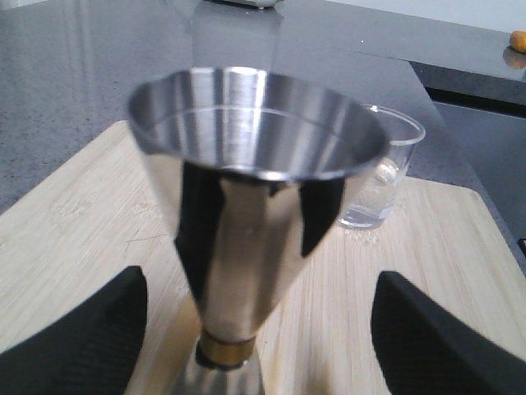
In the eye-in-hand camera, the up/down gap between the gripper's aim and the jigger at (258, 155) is 0.045 m up.
